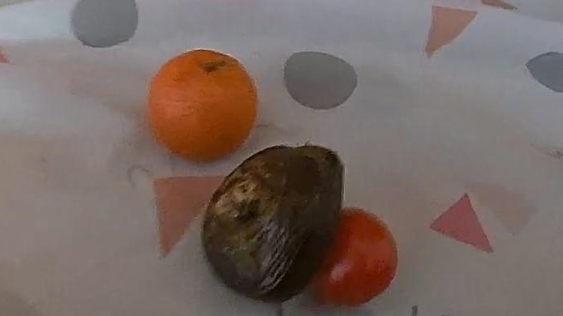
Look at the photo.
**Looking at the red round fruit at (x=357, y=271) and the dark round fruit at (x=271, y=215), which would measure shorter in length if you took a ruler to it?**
red round fruit

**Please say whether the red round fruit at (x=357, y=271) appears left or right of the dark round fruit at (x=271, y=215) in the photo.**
right

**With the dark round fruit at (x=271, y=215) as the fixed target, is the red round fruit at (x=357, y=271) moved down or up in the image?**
up

